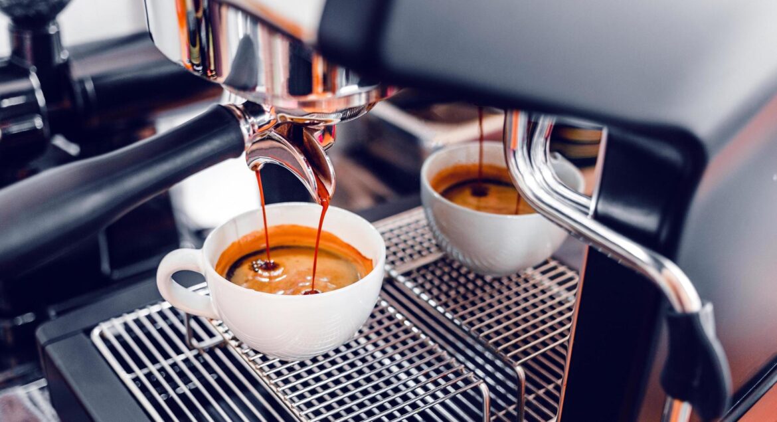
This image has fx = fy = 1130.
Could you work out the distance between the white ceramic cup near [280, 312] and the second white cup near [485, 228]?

0.136 m

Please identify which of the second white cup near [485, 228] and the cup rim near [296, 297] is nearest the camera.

The cup rim

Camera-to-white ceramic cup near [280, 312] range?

0.531 m

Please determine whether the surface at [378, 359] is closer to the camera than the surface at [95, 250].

Yes

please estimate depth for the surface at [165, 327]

0.601 m

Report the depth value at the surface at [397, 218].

0.702 m

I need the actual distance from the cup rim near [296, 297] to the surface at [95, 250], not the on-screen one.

0.252 m

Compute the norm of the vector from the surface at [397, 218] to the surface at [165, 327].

0.169 m

